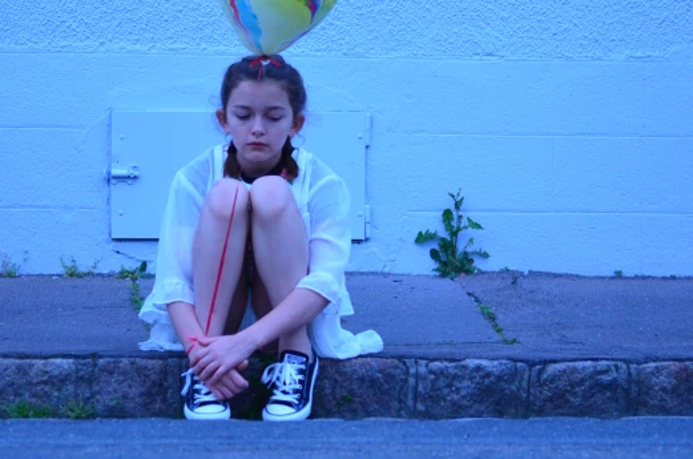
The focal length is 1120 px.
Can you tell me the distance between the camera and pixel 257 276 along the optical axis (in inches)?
152

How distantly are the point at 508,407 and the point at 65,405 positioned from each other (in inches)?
61.3

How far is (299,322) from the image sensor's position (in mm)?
3698

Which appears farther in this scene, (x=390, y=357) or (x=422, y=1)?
(x=422, y=1)

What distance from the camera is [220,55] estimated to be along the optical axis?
226 inches

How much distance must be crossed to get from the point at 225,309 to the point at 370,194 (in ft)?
7.23

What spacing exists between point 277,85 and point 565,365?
4.63 feet

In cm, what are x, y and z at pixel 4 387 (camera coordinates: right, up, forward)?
(-119, -55, 390)

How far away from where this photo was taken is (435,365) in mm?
3994

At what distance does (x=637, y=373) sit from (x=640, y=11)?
253 centimetres

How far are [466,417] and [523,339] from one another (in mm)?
573

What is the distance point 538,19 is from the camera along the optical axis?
5.84 metres

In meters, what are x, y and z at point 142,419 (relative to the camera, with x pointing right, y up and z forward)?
(-0.70, -0.66, 3.88)

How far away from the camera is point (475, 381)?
13.0ft

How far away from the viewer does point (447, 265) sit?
19.3ft

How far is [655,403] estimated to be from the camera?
13.2ft

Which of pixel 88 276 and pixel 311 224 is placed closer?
pixel 311 224

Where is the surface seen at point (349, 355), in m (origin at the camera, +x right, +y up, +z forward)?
(0.01, -0.44, 3.97)

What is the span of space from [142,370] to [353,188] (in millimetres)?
2122

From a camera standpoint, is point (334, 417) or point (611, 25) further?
point (611, 25)

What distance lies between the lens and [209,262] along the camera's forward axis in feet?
12.1
